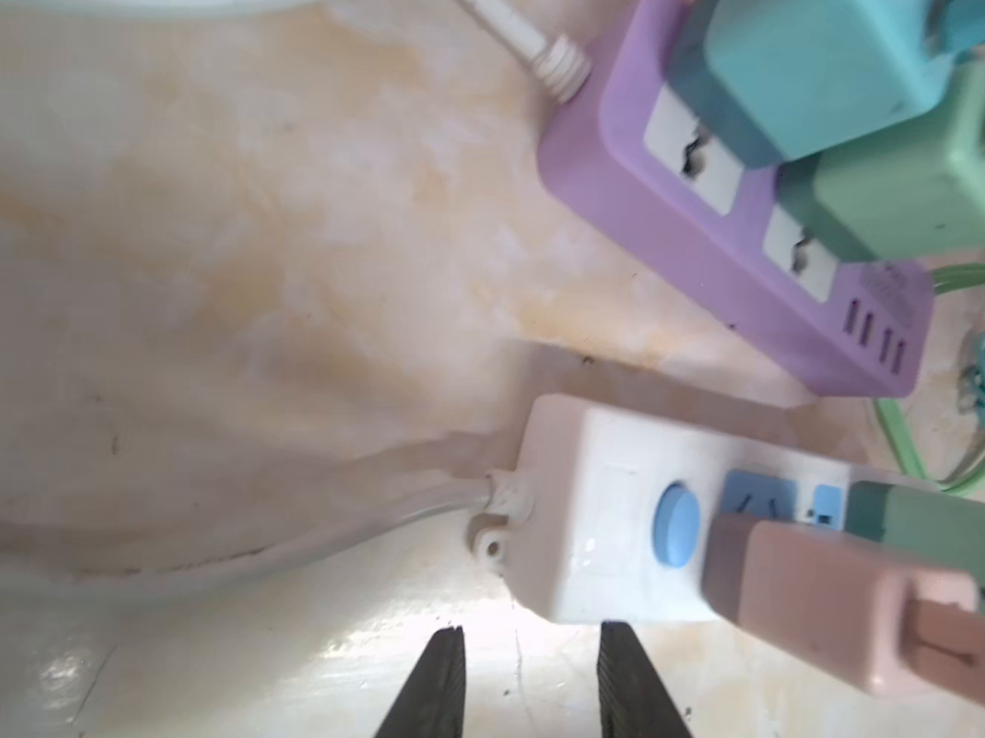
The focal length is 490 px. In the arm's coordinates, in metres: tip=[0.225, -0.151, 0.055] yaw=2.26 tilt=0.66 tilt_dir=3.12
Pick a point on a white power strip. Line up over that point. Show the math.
White power strip: pixel (585, 536)
Going straight down, the gripper lands at: (447, 576)
Offset right in the image ~ 0.024 m
Offset up in the image ~ 0.014 m
Image right, in the arm's axes = (cos(yaw), sin(yaw)) = (cos(2.26), sin(2.26)) = (-0.636, 0.772)
Image up, in the arm's axes = (-sin(yaw), cos(yaw)) = (-0.772, -0.636)
Move = offset right * image right + offset up * image up = 0.024 * (-0.636, 0.772) + 0.014 * (-0.772, -0.636) = (-0.026, 0.010) m
Goal = tip + move = (0.225, -0.151) + (-0.026, 0.010) = (0.199, -0.141) m
Length of the move = sqrt((-0.026)**2 + 0.010**2) = 0.028 m
Lined up before the move (within 0.02 m)? 0.028 >= 0.02, so no
